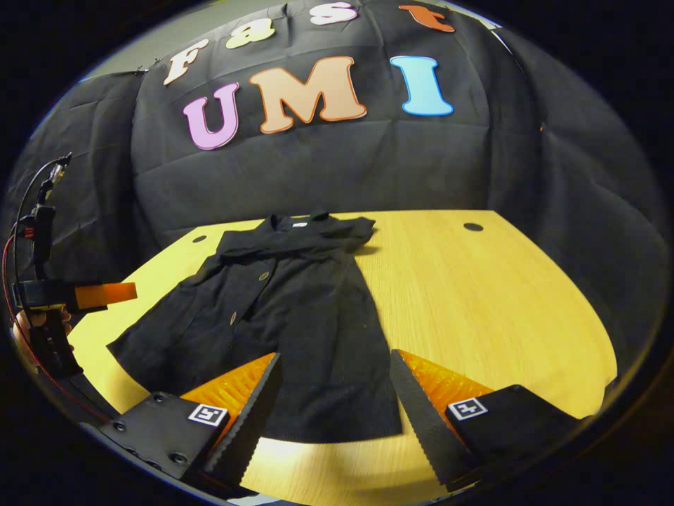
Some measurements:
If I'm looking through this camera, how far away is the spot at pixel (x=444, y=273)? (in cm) 33.9 centimeters, roughly.
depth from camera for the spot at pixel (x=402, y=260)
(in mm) It's roughly 392 millimeters from the lens.
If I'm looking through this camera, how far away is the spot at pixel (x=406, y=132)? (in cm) That's 59.3 centimeters.
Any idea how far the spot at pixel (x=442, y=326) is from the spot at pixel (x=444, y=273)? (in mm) Straight line: 124 millimeters.
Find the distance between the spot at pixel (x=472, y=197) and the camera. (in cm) Its depth is about 64.6 centimeters.
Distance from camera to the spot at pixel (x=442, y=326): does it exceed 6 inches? Yes
